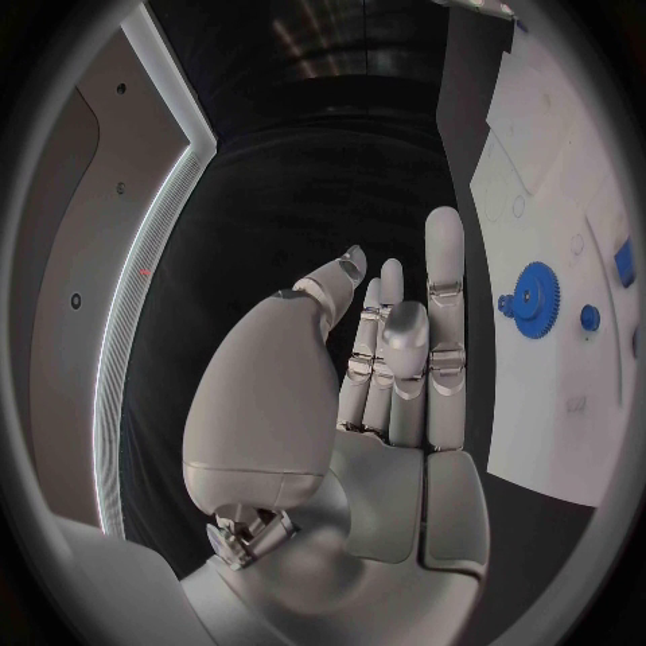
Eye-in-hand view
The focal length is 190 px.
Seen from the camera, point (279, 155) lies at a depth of 91.8 cm.
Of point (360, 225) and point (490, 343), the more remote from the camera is point (360, 225).
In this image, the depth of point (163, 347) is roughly 74.7 cm.
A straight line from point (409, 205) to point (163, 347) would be 131.6 cm long.
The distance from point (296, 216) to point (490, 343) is 77.6 cm.
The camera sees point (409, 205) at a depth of 65.5 cm.
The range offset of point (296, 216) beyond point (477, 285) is 49.4 cm.
